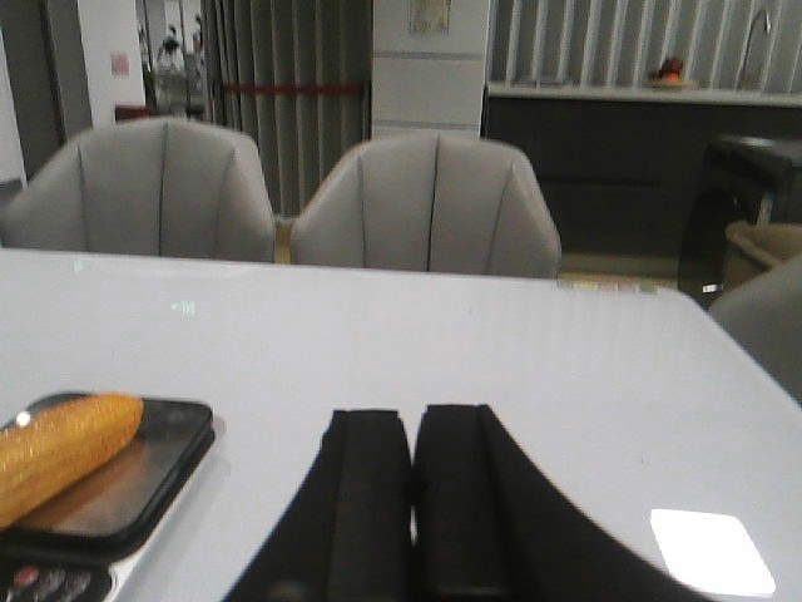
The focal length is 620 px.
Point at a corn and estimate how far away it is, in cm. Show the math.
Location: (79, 433)
Opposite edges: (39, 414), (79, 478)
Span in the image = √((79 - 39)² + (478 - 414)²) = 75 px
Real span ≈ 4.6 cm
Distance from the camera = focal length · real span / span in the image = 620 · 4.6 / 75 = 38.0 cm
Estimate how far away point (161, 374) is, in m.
0.59
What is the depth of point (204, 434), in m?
0.43
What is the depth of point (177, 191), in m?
1.20
